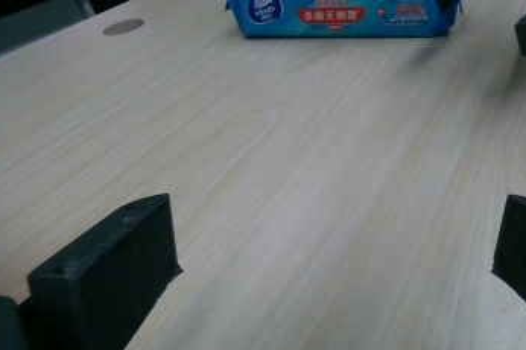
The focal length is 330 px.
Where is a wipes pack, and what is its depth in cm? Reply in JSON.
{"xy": [268, 19], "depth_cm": 30.9}
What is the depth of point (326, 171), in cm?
19.5
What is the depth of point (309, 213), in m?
0.174
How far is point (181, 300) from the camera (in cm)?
14.8
